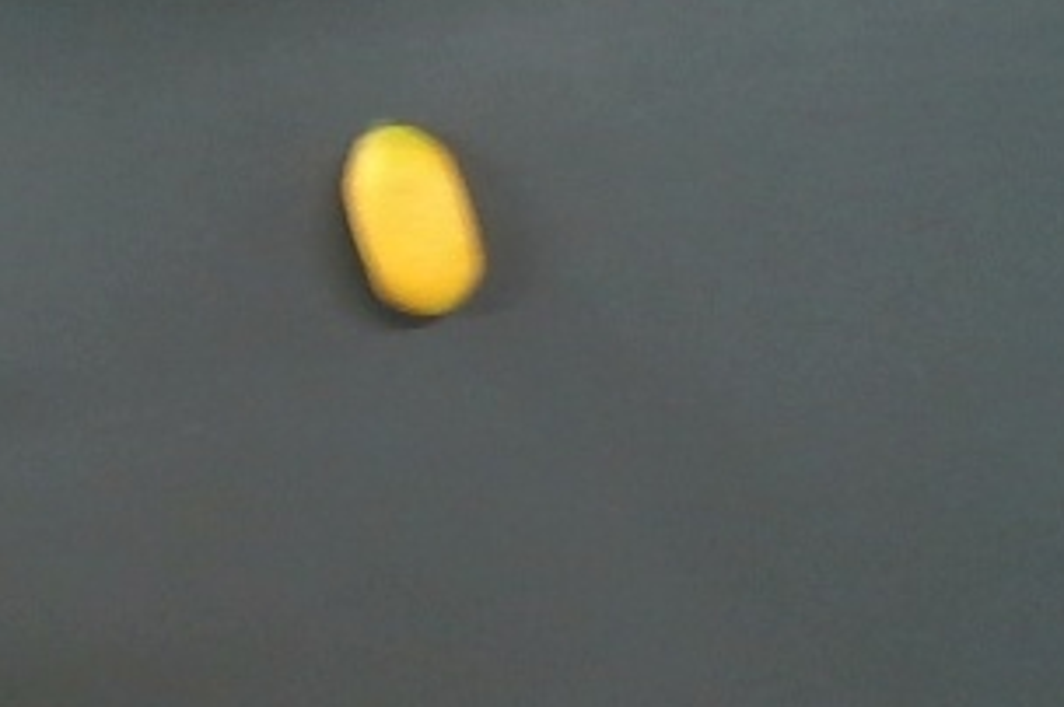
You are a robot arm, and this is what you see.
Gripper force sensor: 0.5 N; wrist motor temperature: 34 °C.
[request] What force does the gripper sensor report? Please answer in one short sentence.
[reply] The gripper force sensor reports 0.5 N.
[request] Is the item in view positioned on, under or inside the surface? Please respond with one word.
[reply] On
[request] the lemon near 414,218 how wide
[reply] I'd say 5.7cm.
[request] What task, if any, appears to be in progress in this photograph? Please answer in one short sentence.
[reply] No particular task can be discerned from this photograph.
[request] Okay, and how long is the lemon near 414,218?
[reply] Looks like 8.7cm.
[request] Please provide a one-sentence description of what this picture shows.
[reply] The picture shows a blurry, yellow, oblong object with a slightly greenish end resting on a plain dark grey surface.
